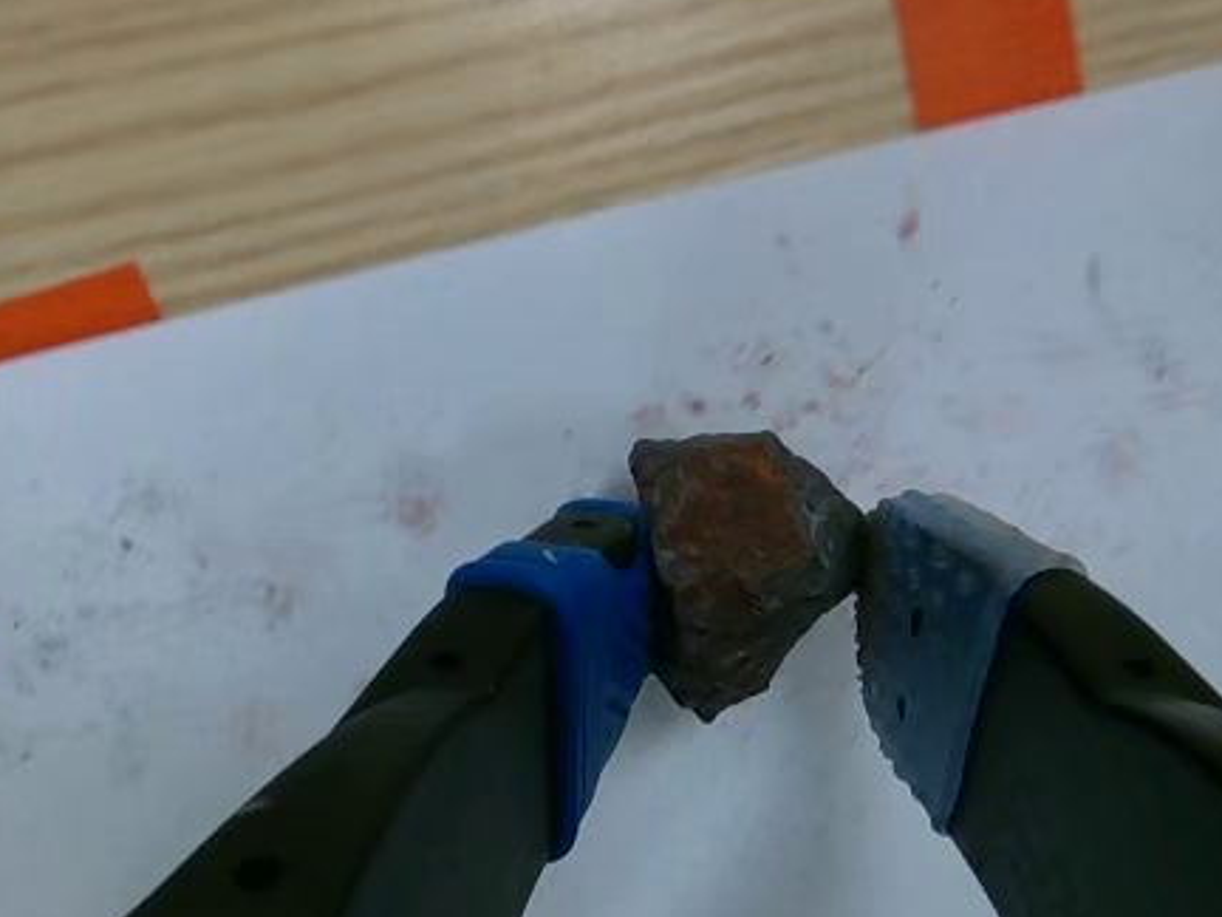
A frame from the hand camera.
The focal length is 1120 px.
The distance separating the rust-brown rock seen at (722, 558) and the white paper seen at (165, 581) is roughly 6 cm.
